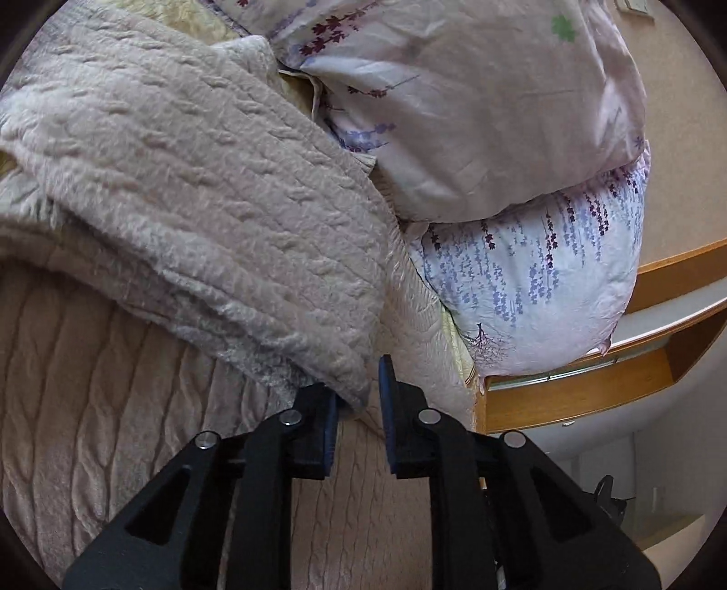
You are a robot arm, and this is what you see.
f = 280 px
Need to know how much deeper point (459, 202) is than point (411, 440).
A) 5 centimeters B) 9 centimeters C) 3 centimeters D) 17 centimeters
D
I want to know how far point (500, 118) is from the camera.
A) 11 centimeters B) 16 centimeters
B
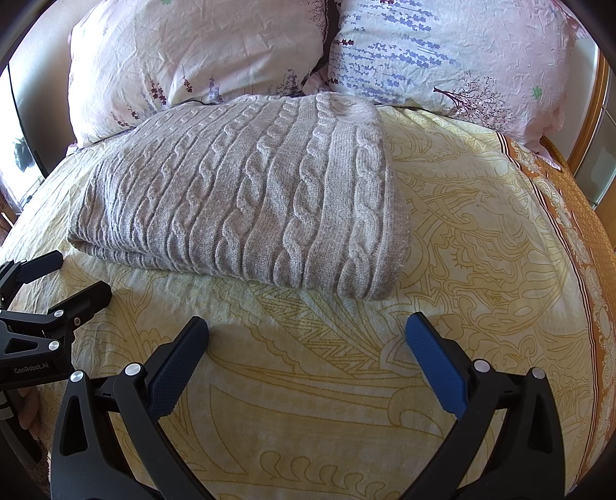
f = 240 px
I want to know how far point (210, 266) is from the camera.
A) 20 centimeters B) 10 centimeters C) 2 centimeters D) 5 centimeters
B
